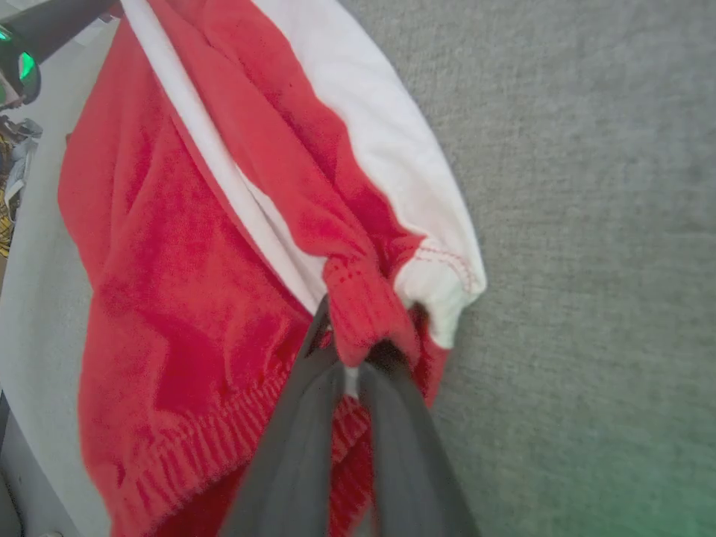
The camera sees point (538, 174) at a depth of 3.6 inches.
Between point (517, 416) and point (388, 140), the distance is 3.1 inches.
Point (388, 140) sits 4.2 inches from the camera.
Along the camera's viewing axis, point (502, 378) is 3.5 inches out.
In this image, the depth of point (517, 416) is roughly 3.4 inches.
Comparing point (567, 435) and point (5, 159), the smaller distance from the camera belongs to point (567, 435).
